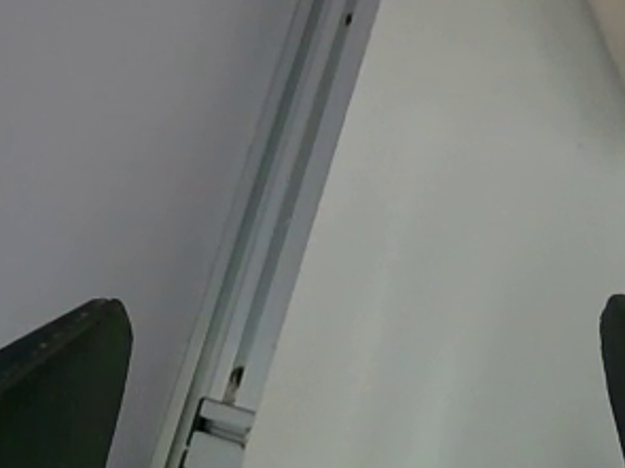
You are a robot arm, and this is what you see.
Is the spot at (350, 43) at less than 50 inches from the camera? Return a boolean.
true
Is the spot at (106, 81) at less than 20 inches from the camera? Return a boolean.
true
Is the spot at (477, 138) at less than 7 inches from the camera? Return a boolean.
false
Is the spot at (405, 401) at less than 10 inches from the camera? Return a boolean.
false
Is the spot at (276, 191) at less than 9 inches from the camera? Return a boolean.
false
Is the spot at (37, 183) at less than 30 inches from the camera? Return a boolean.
true
